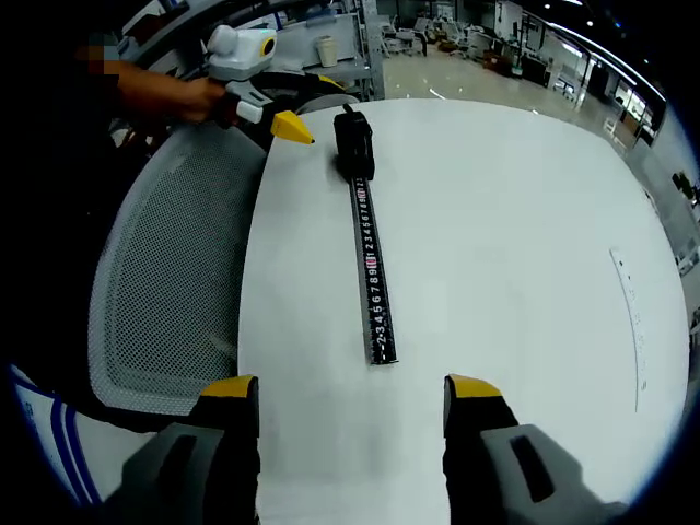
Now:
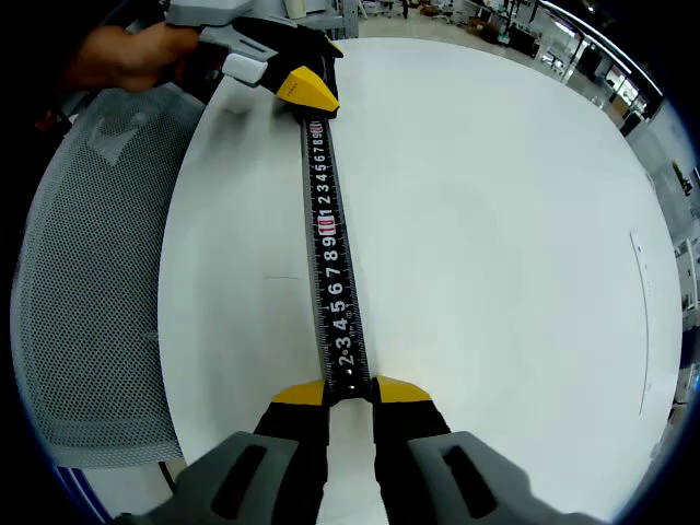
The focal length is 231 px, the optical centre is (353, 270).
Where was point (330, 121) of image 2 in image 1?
[369, 182]
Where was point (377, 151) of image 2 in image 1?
[400, 209]
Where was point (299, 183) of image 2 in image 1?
[349, 229]
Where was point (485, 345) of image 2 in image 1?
[466, 334]
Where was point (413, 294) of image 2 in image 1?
[419, 300]
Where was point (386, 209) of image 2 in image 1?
[404, 248]
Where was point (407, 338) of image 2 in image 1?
[414, 326]
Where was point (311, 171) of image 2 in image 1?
[360, 226]
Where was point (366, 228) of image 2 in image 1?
[391, 260]
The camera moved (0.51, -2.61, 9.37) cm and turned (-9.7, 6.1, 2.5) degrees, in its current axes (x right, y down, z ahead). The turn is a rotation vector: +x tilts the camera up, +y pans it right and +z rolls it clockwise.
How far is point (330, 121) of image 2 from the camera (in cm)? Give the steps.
Match in image 1: (369, 182)
Lens distortion: too large to triangulate
Depth by eye ≈ 18.5 cm
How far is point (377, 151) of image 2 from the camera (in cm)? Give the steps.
Match in image 1: (400, 209)
Lens distortion: too large to triangulate
Depth by eye ≈ 17.1 cm
